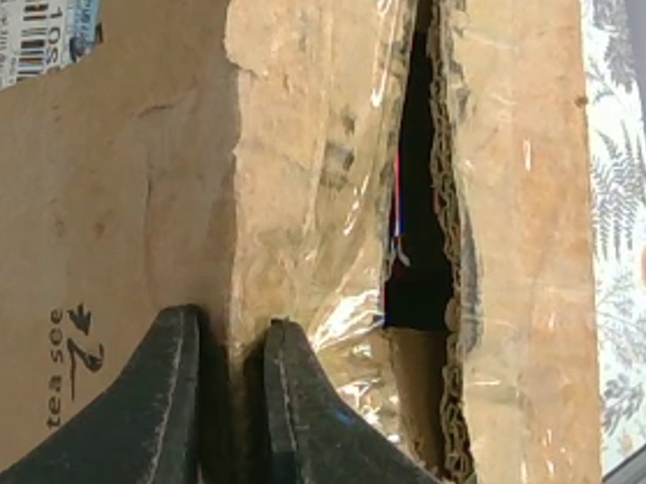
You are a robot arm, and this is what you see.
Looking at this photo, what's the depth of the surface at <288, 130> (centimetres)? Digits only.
14.0
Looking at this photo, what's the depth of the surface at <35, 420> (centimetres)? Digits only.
17.0
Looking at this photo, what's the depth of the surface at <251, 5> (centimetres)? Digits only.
13.6
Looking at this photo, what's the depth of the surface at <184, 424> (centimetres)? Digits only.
10.1
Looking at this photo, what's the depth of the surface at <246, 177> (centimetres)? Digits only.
13.3
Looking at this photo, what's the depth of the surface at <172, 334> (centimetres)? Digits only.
13.0
